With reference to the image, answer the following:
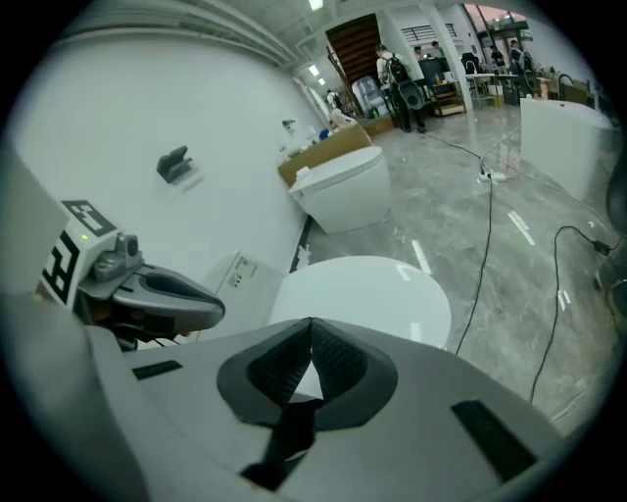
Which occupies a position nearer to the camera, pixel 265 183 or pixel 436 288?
pixel 436 288

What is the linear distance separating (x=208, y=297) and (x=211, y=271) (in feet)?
1.117

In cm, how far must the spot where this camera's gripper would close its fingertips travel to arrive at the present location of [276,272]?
47.3

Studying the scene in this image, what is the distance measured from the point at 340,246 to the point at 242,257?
0.782m

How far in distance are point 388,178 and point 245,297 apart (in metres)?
1.051

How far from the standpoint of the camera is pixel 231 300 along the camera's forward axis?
1.360 feet

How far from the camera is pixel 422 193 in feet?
3.237

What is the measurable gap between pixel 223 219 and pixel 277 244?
1.406 feet

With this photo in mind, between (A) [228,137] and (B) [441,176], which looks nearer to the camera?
(A) [228,137]

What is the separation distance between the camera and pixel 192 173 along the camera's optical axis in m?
0.613

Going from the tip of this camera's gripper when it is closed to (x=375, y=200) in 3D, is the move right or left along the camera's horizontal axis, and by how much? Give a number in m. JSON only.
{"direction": "right", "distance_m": 0.426}

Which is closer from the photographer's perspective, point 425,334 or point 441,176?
point 425,334

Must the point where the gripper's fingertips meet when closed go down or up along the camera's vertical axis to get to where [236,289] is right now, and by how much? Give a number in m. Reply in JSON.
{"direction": "down", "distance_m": 0.085}

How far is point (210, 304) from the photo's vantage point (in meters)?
0.121

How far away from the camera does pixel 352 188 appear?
88.0cm

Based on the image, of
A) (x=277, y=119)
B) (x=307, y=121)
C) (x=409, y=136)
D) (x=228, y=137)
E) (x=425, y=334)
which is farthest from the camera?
(x=307, y=121)

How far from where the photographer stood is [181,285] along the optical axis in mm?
130

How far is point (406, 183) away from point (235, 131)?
152.2cm

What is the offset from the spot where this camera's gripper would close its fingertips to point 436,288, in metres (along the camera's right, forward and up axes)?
(0.272, 0.154, -0.038)

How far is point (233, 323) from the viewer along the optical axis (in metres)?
0.394

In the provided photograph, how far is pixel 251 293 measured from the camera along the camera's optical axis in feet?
1.540

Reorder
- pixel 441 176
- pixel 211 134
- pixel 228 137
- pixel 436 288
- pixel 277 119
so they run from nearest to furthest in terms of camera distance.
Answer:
pixel 436 288, pixel 211 134, pixel 228 137, pixel 441 176, pixel 277 119

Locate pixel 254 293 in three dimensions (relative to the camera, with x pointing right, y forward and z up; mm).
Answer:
(-207, 477, -161)

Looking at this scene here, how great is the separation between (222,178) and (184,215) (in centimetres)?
35.1

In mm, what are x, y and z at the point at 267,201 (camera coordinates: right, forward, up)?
(-359, 1093, 354)

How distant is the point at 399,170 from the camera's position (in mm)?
1369

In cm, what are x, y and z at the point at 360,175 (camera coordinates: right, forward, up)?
(27.2, 80.6, 42.7)
